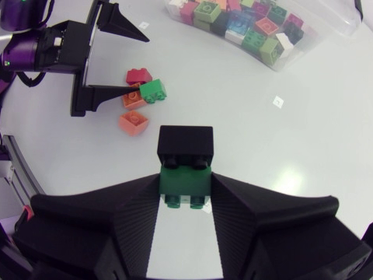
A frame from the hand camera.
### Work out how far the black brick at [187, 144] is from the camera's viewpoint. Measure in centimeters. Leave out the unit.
9.3

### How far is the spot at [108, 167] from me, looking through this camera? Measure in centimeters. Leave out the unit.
27.3

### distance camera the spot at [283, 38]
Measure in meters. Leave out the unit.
0.163

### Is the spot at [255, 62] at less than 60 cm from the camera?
Yep.

